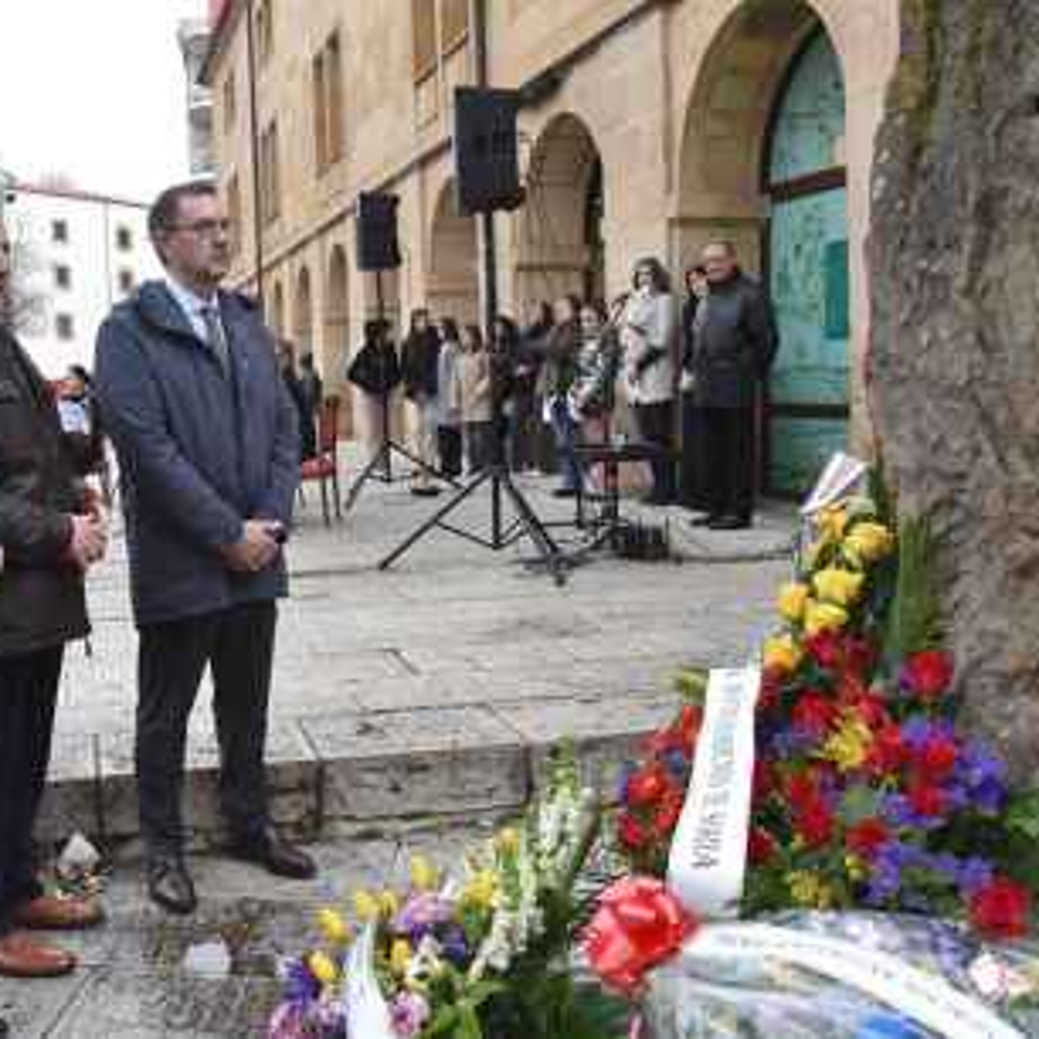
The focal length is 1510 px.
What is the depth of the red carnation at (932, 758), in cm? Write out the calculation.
Opposite edges: (936, 734), (936, 782)
Real span ~ 8.4 cm
Apparent span = 782 - 734 = 48 px
Distance from the camera = focal length * real span / apparent span = 1510 * 8.4 / 48 = 264.2 cm
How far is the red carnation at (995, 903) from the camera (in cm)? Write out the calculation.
Opposite edges: (968, 906), (1029, 906)
Real span ~ 9.6 cm
Apparent span = 1029 - 968 = 61 px
Distance from the camera = focal length * real span / apparent span = 1510 * 9.6 / 61 = 237.6 cm
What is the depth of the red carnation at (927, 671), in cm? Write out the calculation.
Opposite edges: (926, 649), (925, 700)
Real span ~ 9.5 cm
Apparent span = sqrt((926 - 925)**2 + (700 - 649)**2) = 51 px
Distance from the camera = focal length * real span / apparent span = 1510 * 9.5 / 51 = 281.3 cm
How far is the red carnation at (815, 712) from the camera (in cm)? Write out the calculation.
Opposite edges: (817, 693), (817, 735)
Real span ~ 8.1 cm
Apparent span = 735 - 693 = 42 px
Distance from the camera = focal length * real span / apparent span = 1510 * 8.1 / 42 = 291.2 cm
